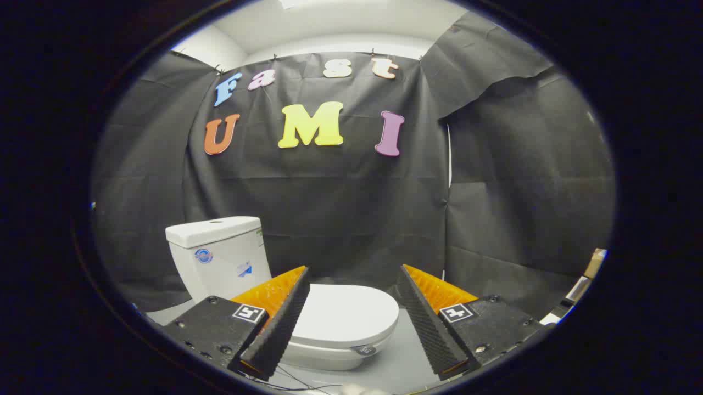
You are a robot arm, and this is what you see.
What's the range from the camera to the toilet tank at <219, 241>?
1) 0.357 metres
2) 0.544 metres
1
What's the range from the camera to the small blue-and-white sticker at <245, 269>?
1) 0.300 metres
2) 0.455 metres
2
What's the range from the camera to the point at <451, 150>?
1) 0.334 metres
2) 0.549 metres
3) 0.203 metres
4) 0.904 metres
4
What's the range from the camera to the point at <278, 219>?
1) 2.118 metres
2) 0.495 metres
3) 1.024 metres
3
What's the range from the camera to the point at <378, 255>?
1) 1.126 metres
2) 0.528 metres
1
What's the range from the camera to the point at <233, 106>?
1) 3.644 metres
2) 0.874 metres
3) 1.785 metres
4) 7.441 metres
2
